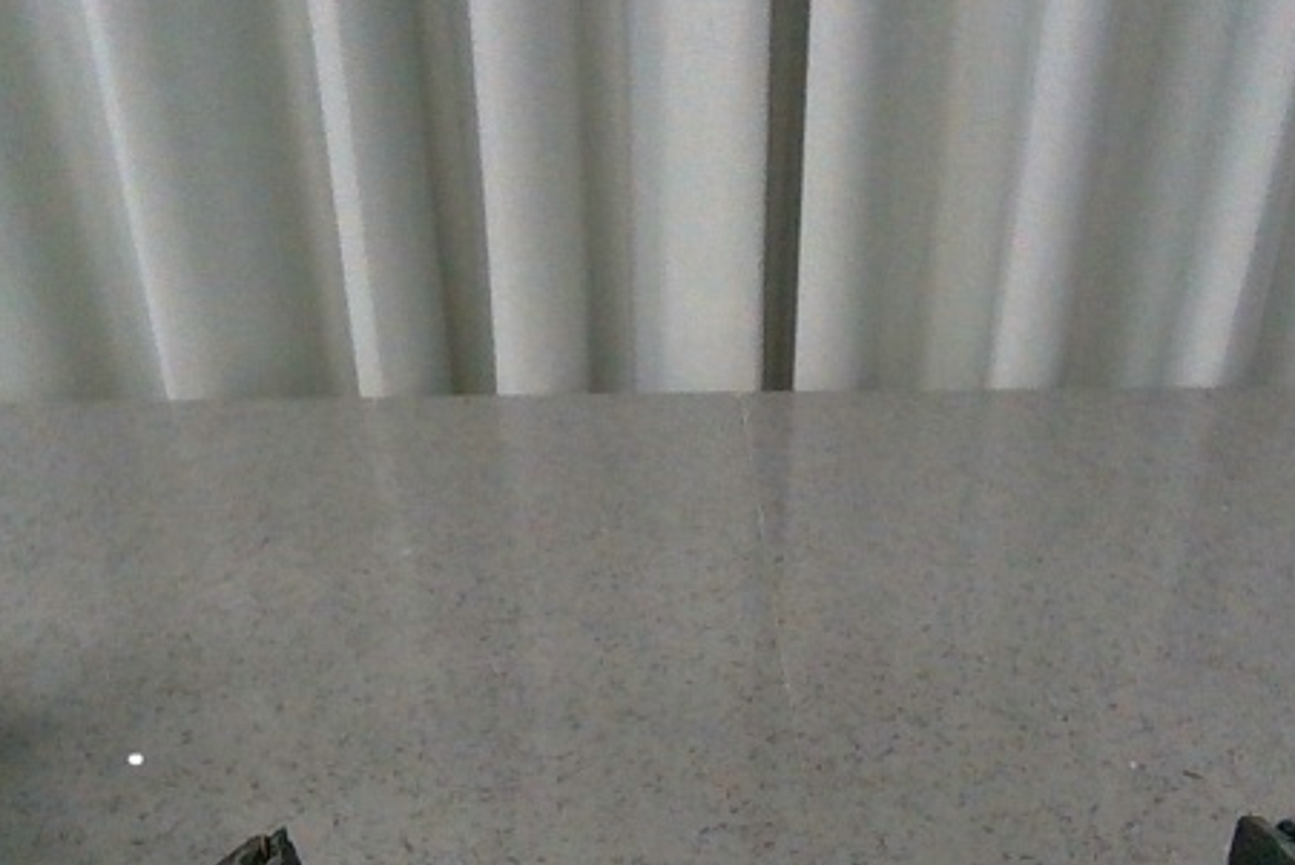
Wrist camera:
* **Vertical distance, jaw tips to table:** 6 inches
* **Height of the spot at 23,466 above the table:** 0 inches
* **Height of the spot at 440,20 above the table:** 8 inches
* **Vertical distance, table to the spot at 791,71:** 7 inches
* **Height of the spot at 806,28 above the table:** 7 inches
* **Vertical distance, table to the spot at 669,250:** 3 inches
